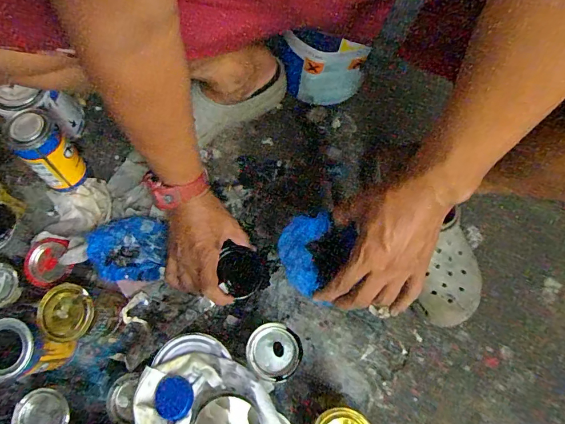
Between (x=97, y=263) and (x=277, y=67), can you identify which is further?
(x=277, y=67)

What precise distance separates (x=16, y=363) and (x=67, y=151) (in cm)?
30.8

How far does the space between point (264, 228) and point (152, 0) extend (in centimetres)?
43.1

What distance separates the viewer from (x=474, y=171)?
363 millimetres

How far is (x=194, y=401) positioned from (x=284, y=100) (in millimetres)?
504

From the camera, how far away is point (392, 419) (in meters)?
0.596

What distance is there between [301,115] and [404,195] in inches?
13.62

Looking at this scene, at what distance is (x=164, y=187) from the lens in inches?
18.13

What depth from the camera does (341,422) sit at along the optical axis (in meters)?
0.471

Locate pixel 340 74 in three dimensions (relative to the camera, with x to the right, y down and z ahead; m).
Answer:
(0.093, -0.226, 0.641)

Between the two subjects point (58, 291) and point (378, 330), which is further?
point (378, 330)

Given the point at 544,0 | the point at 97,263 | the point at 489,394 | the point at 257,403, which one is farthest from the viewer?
the point at 489,394

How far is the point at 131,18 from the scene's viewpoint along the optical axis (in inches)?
10.90

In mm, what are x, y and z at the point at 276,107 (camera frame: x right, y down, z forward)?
(-12, -189, 694)

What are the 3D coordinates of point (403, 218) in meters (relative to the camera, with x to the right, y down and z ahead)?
(0.120, 0.006, 0.399)

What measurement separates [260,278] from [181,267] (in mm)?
166

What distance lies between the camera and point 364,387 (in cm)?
59.6

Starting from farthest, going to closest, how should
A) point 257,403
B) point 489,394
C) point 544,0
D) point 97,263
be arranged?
point 489,394, point 97,263, point 257,403, point 544,0

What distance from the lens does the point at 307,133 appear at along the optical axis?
2.235 feet

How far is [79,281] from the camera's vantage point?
1.766 ft

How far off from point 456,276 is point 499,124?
1.113 feet

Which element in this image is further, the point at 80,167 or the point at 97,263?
the point at 80,167

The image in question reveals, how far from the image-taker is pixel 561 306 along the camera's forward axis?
665 millimetres
